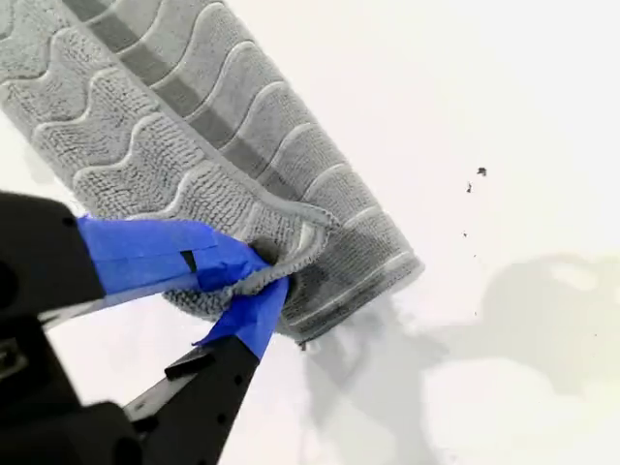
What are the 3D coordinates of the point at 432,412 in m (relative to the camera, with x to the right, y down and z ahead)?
(0.046, 0.070, 0.171)

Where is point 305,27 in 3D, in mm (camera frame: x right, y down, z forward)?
(-3, -90, 193)

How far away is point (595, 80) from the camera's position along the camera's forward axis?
0.156m

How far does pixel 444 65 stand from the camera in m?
0.175

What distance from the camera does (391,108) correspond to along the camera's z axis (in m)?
0.181

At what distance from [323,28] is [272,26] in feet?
0.076

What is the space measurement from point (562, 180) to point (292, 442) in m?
0.150

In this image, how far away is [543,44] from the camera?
0.161 m

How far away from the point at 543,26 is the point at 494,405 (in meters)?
0.140

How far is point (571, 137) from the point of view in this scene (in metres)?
0.157

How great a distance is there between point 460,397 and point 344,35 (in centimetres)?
15.5

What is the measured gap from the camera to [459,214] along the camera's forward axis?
16.9 cm

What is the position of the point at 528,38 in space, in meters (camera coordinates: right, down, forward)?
(0.079, -0.072, 0.162)

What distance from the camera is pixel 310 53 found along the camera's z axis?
0.193 m

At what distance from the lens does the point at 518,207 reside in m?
0.161

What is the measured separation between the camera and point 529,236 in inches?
6.31

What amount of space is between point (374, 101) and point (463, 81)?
3.5 centimetres

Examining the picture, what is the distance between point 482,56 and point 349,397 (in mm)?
146
